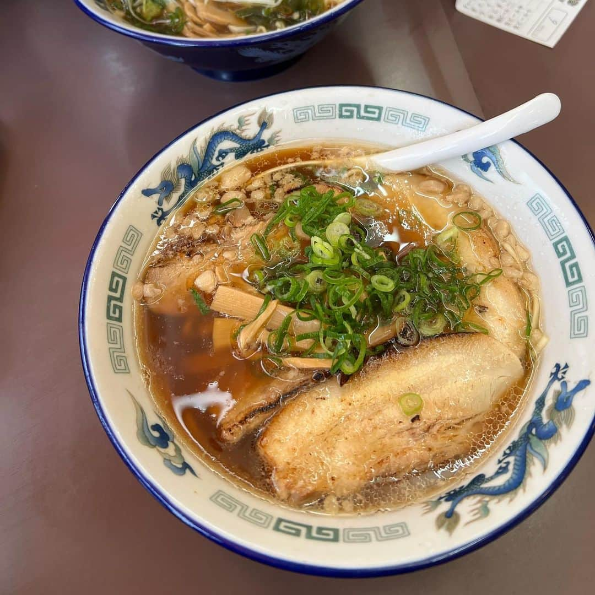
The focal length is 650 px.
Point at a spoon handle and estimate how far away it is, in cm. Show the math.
Position in the image: (472, 135)
Endpoints: (379, 168), (560, 105)
Apparent size = √((560 − 379)² + (168 − 105)²) = 192 px
True size ≈ 8.0 cm
Distance = focal length × true size / apparent size = 650 × 8.0 / 192 = 27.1 cm
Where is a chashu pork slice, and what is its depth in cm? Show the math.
Position in the image: (378, 419)
Endpoints: (269, 469), (518, 358)
Apparent size = √((518 − 269)² + (469 − 358)²) = 273 px
True size ≈ 10.7 cm
Distance = focal length × true size / apparent size = 650 × 10.7 / 273 = 25.5 cm
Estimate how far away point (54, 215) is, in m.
0.323
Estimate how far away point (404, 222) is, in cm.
29.5
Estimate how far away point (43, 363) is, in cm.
29.2
